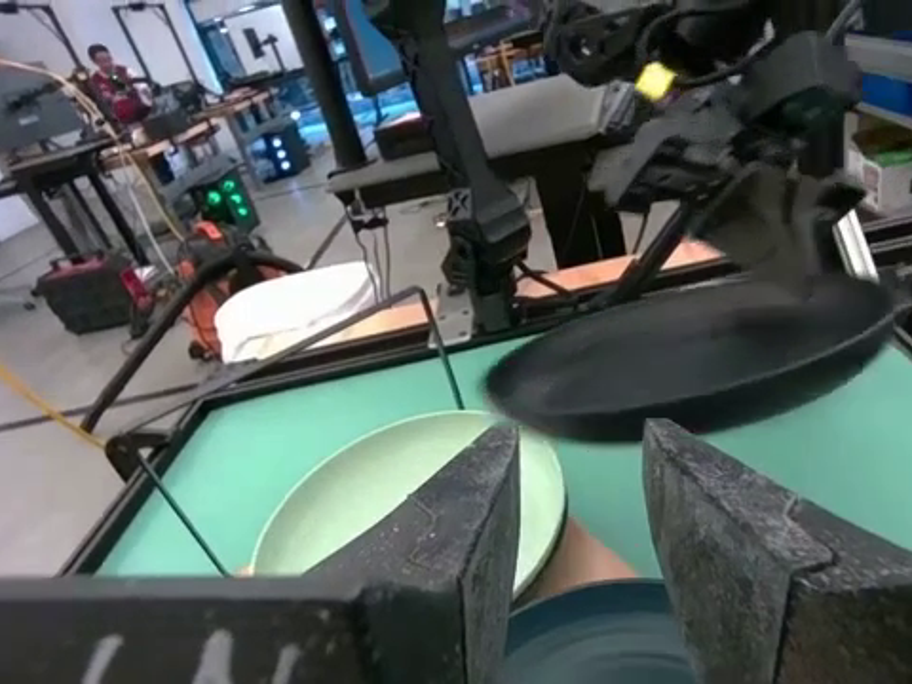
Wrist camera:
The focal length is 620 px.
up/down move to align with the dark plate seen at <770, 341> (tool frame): 1.9 inches down
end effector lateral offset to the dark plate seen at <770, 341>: 4.3 inches right
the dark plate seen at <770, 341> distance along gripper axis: 7.9 inches
